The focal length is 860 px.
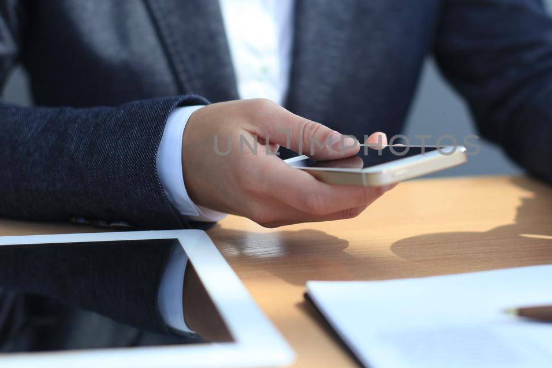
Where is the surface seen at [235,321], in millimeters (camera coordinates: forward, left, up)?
(426, 20, -67)

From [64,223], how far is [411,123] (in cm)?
99

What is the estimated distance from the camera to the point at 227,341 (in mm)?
404

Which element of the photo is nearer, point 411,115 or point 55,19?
point 55,19

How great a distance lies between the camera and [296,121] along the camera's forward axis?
550 mm

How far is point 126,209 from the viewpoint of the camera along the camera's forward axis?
24.5 inches

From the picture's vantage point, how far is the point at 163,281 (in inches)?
19.2

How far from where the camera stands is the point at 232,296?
0.46 m

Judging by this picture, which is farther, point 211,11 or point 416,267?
point 211,11

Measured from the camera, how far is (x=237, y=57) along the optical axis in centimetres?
103

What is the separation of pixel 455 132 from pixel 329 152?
42.3 inches

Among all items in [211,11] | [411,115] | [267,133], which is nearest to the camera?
[267,133]

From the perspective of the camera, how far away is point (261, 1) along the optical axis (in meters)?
1.03

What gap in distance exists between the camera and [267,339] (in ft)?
1.33

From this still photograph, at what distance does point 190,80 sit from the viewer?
37.8 inches

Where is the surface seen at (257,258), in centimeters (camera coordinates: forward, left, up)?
(56, 1, -5)

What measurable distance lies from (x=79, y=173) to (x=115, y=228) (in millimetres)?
47

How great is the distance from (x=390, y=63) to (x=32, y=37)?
431 millimetres

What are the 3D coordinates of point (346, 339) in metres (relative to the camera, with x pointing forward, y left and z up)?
(0.42, -0.03, -0.08)

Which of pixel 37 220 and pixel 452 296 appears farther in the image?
pixel 37 220

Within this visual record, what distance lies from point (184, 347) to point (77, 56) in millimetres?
637

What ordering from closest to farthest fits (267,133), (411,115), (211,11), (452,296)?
(452,296), (267,133), (211,11), (411,115)

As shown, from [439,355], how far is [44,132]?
389mm
